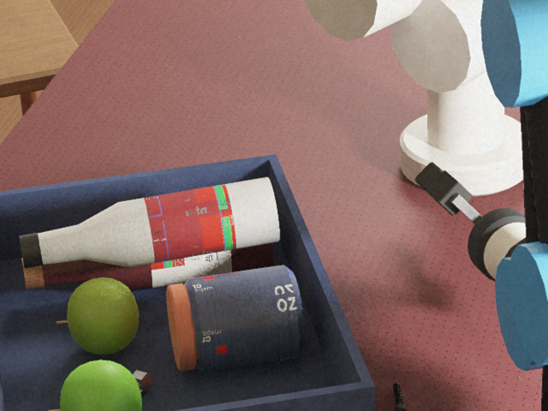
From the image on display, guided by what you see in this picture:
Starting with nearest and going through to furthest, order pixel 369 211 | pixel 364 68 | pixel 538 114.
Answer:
pixel 538 114 → pixel 369 211 → pixel 364 68

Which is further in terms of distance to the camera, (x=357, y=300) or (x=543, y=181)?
(x=357, y=300)

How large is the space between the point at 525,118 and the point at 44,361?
52.2 centimetres

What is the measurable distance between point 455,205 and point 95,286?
1.057 feet

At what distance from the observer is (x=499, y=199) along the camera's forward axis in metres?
1.836

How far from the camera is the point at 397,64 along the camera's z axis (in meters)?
2.116

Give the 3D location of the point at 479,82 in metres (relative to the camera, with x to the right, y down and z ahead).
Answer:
(0.205, -0.122, 1.808)

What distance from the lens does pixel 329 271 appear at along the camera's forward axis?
173.2cm

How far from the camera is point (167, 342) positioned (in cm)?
163.5

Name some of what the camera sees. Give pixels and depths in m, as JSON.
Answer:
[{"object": "bottle", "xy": [164, 228], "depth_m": 1.624}]

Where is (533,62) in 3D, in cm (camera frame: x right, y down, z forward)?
(18.0, -9.9, 126.7)

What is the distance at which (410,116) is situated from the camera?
2.000 meters

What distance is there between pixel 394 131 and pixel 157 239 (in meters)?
0.434

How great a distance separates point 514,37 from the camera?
4.174 ft

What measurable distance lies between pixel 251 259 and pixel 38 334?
0.683ft

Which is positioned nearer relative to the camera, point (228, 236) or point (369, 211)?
point (228, 236)

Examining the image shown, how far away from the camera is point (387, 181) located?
73.96 inches

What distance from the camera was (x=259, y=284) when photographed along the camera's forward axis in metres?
1.562
